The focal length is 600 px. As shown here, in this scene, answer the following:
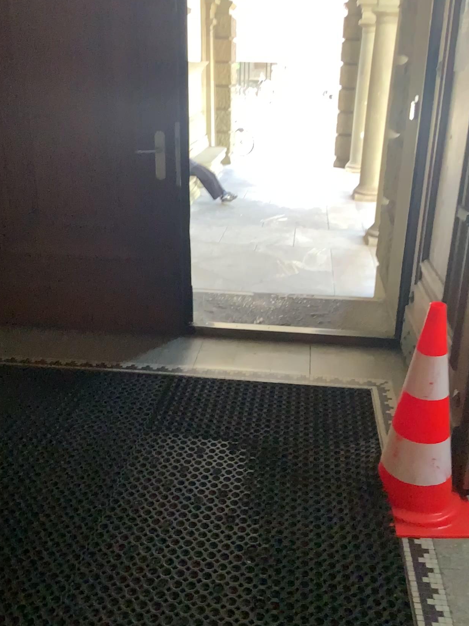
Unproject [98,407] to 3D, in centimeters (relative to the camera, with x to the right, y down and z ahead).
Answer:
(-62, 43, 277)

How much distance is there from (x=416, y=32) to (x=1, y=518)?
331cm

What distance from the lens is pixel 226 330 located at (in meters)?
3.50

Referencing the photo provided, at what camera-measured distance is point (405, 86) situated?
13.6 feet

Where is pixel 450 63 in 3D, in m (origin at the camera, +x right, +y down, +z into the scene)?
(0.89, -1.03, 2.45)

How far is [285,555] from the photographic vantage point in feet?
6.37

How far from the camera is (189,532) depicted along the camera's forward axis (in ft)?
6.69

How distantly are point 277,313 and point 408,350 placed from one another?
0.81 m

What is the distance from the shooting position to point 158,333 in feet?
11.3

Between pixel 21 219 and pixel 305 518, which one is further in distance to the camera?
pixel 21 219

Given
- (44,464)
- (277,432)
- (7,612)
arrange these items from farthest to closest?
(277,432) > (44,464) > (7,612)

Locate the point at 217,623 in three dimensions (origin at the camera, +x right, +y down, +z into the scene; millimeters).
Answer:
(-47, 863, 1718)

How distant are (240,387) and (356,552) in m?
1.11

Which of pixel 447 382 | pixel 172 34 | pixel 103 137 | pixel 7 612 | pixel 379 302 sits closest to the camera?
pixel 7 612

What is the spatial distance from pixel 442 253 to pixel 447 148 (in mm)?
430

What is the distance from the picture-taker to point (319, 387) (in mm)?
2924

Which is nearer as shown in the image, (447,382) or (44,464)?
(447,382)

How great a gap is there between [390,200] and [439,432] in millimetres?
2834

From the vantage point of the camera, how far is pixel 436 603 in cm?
176

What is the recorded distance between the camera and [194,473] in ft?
7.66

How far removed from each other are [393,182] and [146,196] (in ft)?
6.88

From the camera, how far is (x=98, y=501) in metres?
2.18

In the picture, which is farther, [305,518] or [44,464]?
[44,464]
